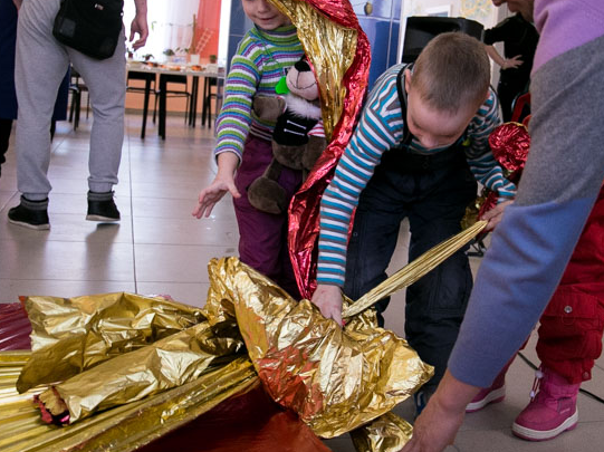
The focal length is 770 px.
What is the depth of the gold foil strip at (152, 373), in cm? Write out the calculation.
Endpoints: (41, 414), (239, 334)
Actual size ≈ 33.5 cm
Apparent size = √((239 - 41)² + (414 - 334)²) = 214 px
Depth = focal length × actual size / apparent size = 770 × 33.5 / 214 = 120.5 cm
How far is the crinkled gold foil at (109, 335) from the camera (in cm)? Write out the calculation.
Endpoints: (30, 325), (205, 318)
Actual size ≈ 31.8 cm
Apparent size = √((205 - 30)² + (325 - 318)²) = 175 px
Depth = focal length × actual size / apparent size = 770 × 31.8 / 175 = 139.9 cm
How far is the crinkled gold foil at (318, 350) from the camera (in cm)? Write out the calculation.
Endpoints: (211, 259), (387, 412)
Actual size ≈ 38.0 cm
Apparent size = √((387 - 211)² + (412 - 259)²) = 233 px
Depth = focal length × actual size / apparent size = 770 × 38.0 / 233 = 125.6 cm
